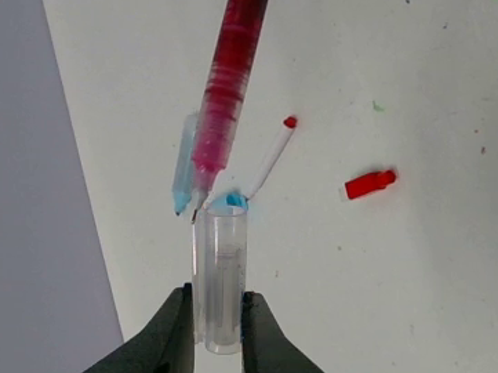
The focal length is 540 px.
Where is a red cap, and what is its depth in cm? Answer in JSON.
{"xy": [370, 184], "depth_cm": 34.8}
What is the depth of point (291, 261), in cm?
43.1
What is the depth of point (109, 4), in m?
0.613
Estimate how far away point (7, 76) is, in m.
0.715
